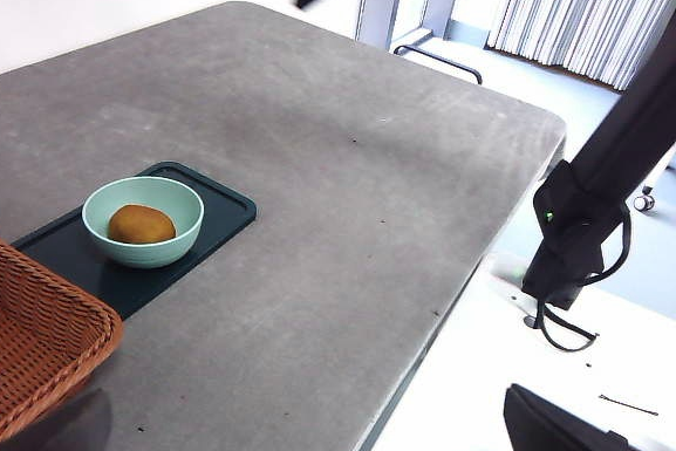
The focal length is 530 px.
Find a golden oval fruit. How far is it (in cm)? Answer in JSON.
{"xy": [142, 223], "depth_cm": 55.3}
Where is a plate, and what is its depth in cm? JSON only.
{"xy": [219, 216], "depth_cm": 65.0}
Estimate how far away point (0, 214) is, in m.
0.610
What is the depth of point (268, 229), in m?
0.647
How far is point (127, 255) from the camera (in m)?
0.536
